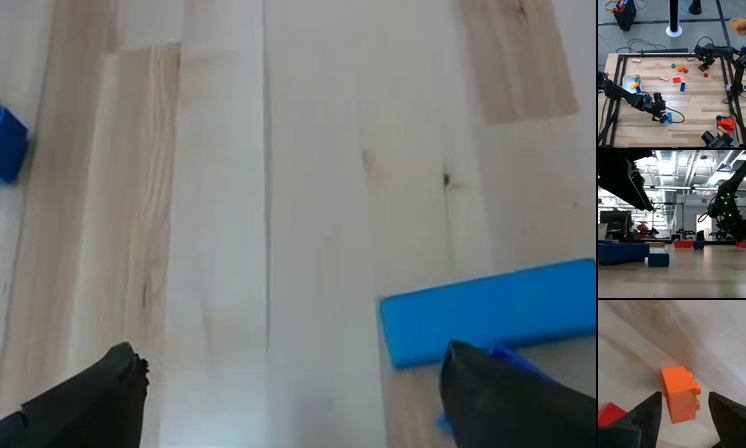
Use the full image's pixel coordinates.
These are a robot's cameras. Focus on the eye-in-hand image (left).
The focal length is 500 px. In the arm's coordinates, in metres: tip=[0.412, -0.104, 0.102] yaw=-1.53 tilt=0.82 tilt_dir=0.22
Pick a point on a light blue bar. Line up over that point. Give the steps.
Light blue bar: pixel (501, 315)
Spot straight below the gripper: (319, 436)
Error right in the picture: about 0.067 m
Error up in the picture: about 0.036 m
Picture right, in the arm's axes = (cos(yaw), sin(yaw)) = (cos(-1.53), sin(-1.53)) = (0.041, -0.999)
Picture up, in the arm's axes = (-sin(yaw), cos(yaw)) = (0.999, 0.041)
Move = error right * picture right + error up * picture up = 0.067 * (0.041, -0.999) + 0.036 * (0.999, 0.041) = (0.039, -0.065) m
New position = tip + move = (0.412, -0.104) + (0.039, -0.065) = (0.451, -0.169) m
Length of the move = sqrt(0.039^2 + (-0.065)^2) = 0.076 m
Lined up to begin with (within 0.02 m)? 0.076 >= 0.02, so no
